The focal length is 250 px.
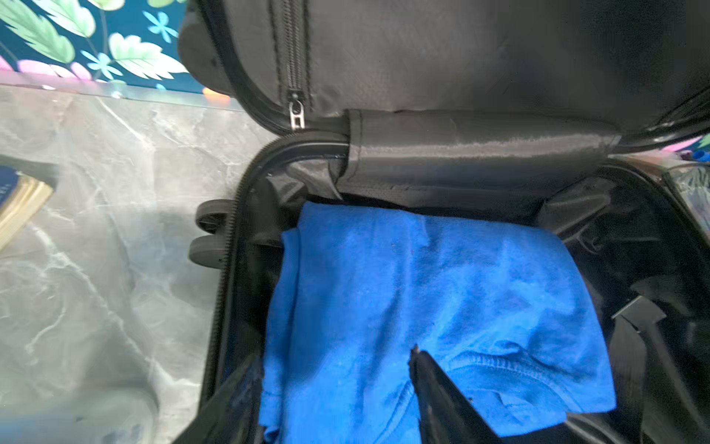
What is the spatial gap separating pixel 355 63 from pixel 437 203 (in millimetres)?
138

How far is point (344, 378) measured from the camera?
140 millimetres

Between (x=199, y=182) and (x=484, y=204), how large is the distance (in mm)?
297

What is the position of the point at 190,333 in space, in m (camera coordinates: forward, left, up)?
(0.214, 0.131, -0.089)

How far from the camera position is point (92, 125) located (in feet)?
0.89

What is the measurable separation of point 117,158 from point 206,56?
0.17 meters

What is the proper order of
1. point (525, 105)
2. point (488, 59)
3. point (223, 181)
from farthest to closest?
1. point (223, 181)
2. point (525, 105)
3. point (488, 59)

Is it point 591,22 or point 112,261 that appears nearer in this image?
point 591,22

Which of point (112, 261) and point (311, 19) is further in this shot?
point (112, 261)

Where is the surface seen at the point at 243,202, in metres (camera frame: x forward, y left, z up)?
(0.137, 0.054, 0.011)

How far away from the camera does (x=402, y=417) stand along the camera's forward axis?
0.14m

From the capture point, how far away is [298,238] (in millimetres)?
164

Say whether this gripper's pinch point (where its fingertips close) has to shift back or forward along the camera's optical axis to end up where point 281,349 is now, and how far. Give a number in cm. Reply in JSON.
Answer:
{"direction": "forward", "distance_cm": 4.7}

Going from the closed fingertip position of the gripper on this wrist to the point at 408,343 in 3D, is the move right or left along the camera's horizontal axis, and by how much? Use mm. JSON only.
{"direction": "right", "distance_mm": 42}

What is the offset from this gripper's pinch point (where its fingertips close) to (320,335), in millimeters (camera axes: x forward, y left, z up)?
(49, 12, -9)

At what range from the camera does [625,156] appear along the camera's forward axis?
223 millimetres

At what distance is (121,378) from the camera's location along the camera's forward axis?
0.642ft

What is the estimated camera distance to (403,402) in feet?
0.47

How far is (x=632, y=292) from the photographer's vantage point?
219 mm

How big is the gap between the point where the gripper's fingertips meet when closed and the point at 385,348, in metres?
0.06

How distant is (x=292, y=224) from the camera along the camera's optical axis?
18.4cm

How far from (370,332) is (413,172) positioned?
0.373 ft

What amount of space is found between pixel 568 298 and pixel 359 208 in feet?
0.58

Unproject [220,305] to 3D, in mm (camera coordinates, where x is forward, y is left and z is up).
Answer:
(118, 58, -36)

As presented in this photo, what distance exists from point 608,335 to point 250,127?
1.344 feet

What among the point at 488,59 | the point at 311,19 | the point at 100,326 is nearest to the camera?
the point at 311,19

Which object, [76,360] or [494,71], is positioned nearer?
[494,71]
